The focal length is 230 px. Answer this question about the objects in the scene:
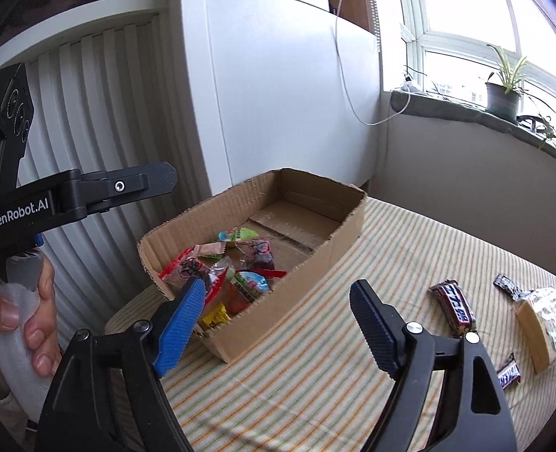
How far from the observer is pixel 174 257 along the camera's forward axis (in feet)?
0.90

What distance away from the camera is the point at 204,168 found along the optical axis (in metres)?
0.28

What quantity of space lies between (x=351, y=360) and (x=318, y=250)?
0.348ft

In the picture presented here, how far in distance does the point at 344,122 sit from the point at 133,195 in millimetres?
526

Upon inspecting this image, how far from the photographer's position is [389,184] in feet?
2.46

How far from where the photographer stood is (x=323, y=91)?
1.321 feet

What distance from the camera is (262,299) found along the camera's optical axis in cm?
16.1

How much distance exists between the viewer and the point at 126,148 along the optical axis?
11.65 inches

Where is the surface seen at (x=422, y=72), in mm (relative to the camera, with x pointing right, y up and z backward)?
(870, 911, -900)

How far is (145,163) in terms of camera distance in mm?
330

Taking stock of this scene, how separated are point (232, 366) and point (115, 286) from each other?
34.5 cm

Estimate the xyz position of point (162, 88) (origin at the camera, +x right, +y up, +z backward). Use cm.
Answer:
(-17.9, 21.4, -27.0)

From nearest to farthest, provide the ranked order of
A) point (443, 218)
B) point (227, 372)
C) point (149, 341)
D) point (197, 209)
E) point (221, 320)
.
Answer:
point (149, 341), point (227, 372), point (221, 320), point (197, 209), point (443, 218)

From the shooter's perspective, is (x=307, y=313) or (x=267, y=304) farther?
(x=307, y=313)

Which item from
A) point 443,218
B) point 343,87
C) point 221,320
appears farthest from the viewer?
point 443,218

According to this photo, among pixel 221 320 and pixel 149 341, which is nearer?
pixel 149 341

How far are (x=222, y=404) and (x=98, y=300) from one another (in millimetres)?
370

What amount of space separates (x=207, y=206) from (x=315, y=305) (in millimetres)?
189

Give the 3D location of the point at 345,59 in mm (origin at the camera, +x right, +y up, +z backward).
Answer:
(161, 394, -412)

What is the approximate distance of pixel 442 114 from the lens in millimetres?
488

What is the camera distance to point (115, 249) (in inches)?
13.48

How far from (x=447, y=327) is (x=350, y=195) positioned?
209 mm

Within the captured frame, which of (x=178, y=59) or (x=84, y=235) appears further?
(x=84, y=235)
